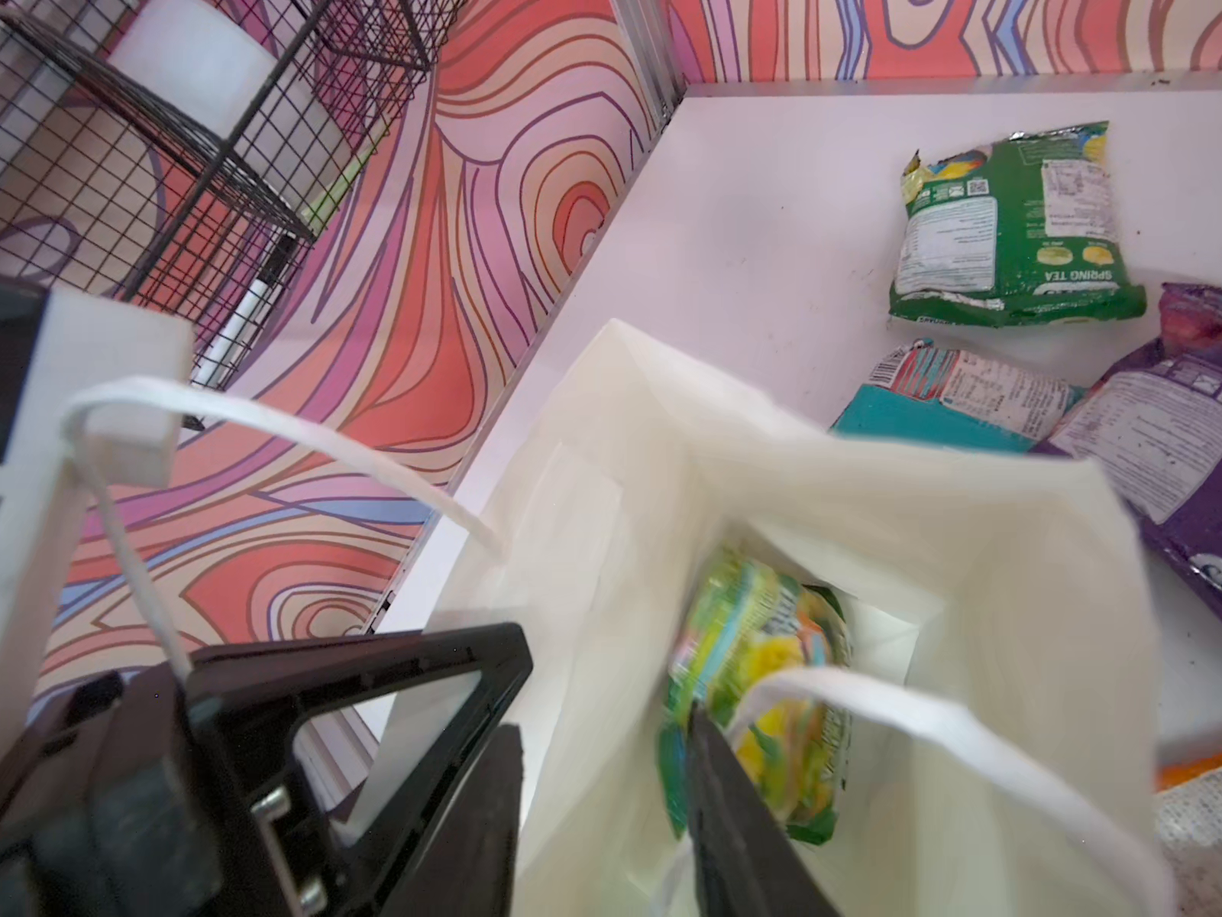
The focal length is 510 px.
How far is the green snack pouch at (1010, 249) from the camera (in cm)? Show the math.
Real size ~ 13.2 cm
Endpoints: (996, 142), (1020, 324)
Apparent size = sqrt((1020 - 996)**2 + (324 - 142)**2) = 184 px
Depth = focal length * real size / apparent size = 510 * 13.2 / 184 = 36.6 cm
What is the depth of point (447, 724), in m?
0.14
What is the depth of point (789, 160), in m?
0.50
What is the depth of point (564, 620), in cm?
17.4
